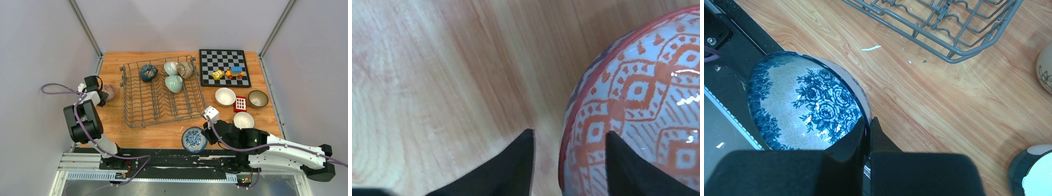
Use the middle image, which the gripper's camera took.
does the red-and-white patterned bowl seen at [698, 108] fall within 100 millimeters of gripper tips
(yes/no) Yes.
